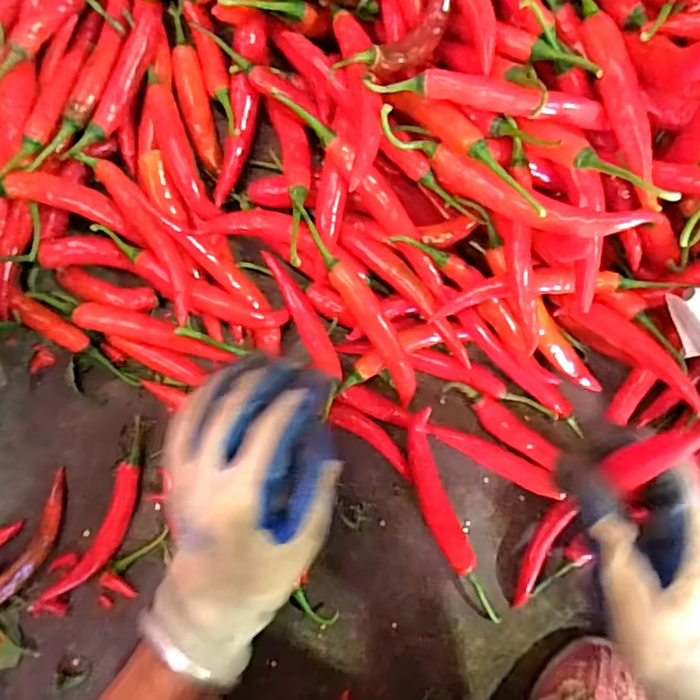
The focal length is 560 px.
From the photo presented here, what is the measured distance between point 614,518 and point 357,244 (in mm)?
228

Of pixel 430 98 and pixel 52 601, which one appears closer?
pixel 430 98

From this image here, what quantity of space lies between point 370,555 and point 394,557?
1.9cm

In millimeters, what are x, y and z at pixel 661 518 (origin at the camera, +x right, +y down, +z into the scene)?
(150, 81, 270)

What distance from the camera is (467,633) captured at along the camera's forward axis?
44.0cm

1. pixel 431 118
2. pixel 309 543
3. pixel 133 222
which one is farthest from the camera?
pixel 133 222

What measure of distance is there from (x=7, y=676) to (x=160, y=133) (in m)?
0.42

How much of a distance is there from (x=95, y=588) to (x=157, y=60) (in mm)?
392

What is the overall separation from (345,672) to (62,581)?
0.741 feet

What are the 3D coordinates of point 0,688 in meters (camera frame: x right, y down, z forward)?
(-0.268, 0.259, 0.430)

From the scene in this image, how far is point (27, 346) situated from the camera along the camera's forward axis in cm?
41.9

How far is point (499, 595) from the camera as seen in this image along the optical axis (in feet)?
1.43

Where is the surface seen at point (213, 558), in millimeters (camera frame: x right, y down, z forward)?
(-66, 101, 273)

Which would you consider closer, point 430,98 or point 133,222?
point 430,98

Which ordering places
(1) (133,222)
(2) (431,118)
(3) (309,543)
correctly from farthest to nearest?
(1) (133,222), (2) (431,118), (3) (309,543)

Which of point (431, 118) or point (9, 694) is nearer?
point (431, 118)

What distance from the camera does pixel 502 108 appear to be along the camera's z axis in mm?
312

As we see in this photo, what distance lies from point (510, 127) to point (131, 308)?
28.0cm

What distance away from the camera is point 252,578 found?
0.28 meters

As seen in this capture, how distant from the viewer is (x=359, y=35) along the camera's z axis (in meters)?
0.35

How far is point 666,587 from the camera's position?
267 mm

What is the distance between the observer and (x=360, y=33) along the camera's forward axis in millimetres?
353

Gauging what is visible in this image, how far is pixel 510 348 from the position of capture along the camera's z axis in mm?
403
